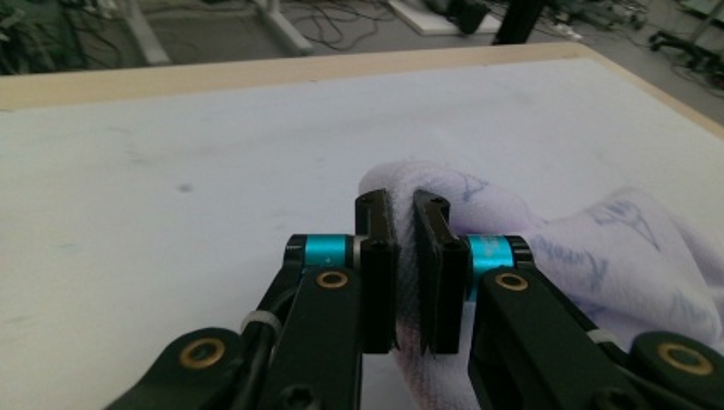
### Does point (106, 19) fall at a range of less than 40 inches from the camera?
nope

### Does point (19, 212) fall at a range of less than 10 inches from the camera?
yep

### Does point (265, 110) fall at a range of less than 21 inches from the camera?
yep

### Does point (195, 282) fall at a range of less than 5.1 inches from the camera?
nope

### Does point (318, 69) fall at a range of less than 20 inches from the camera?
yep

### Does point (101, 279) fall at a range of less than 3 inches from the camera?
nope

